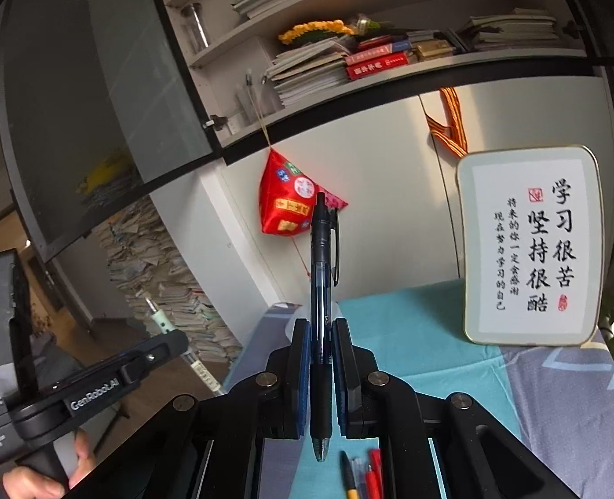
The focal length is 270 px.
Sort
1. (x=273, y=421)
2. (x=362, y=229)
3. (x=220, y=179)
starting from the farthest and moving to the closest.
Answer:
(x=220, y=179)
(x=362, y=229)
(x=273, y=421)

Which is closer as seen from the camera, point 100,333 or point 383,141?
point 383,141

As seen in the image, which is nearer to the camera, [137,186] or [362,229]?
[137,186]

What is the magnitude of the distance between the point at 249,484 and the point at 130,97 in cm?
67.8

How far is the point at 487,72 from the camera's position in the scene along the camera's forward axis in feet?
1.253

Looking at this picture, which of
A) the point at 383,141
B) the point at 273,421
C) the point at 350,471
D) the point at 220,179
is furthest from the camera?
the point at 220,179

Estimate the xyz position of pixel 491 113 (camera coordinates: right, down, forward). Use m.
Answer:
(0.374, -0.284, 0.412)

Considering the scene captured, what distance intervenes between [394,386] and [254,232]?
70.3 centimetres

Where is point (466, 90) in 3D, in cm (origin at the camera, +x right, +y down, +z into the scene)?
(31.7, -32.5, 40.9)

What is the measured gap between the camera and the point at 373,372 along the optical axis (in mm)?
83

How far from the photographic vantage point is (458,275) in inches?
24.49

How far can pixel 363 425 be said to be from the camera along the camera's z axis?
6.5cm

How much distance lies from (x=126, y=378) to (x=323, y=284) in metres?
0.115

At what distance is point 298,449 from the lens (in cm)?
26.3

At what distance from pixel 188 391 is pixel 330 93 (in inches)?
55.13

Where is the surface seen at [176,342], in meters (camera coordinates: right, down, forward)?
(-0.095, 0.066, 0.171)

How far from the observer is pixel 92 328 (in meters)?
2.493

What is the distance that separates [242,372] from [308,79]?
2.087 feet

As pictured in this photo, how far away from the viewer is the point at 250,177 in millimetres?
660

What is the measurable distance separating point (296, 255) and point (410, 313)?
1.330ft

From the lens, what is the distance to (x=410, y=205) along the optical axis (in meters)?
0.576

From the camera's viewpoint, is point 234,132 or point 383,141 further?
point 234,132

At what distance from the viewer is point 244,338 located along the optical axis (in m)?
0.935
